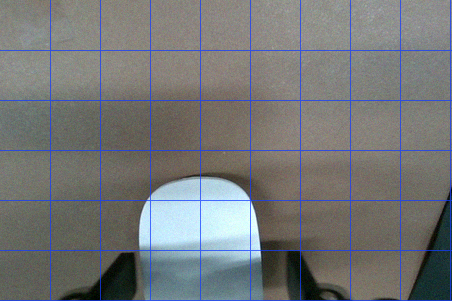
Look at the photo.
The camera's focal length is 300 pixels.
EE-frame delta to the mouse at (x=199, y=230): left: 4 mm / up: 25 mm / back: 21 mm
